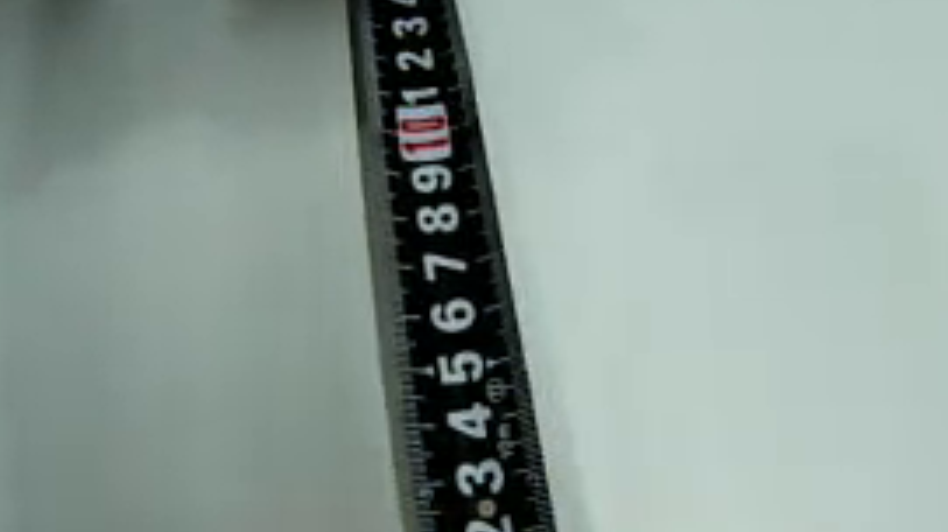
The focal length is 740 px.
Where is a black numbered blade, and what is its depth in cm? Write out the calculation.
Pixel: (460, 393)
Edge pixels: (382, 320), (510, 301)
Span in the image = sqrt((510 - 382)^2 + (320 - 301)^2) = 129 px
Real span ≈ 2.2 cm
Depth = focal length * real span / span in the image = 740 * 2.2 / 129 = 12.6 cm
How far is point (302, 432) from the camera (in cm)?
13.9
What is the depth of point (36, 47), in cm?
18.2
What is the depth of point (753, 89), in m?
0.165
